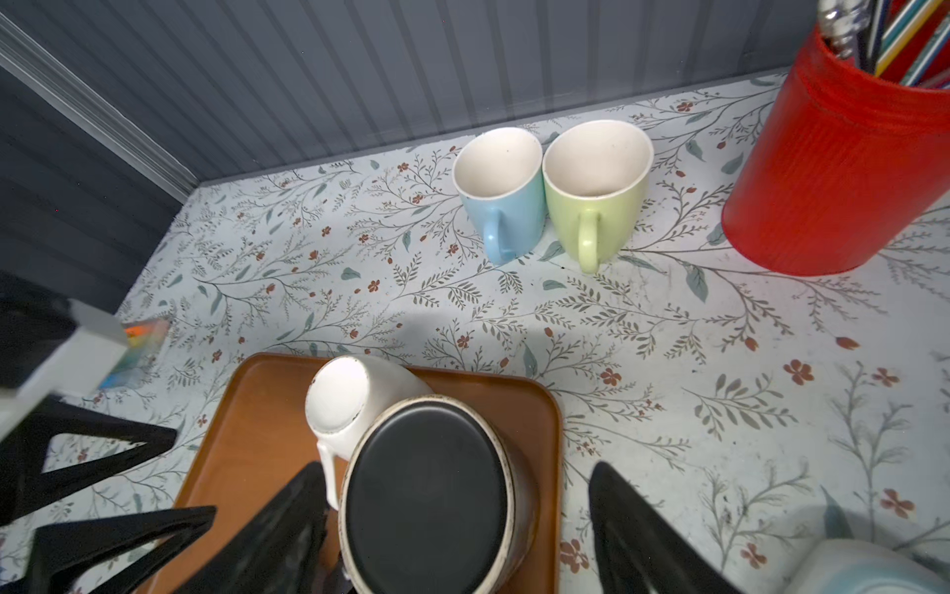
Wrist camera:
- When laying out callouts, which side of the handle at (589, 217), left or right, is farther from the gripper? Answer in JSON.
- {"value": "right"}
- If the handle is to end up where the white mug at (357, 384) is now, must it go left or right in the camera view? Answer in JSON.
- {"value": "left"}
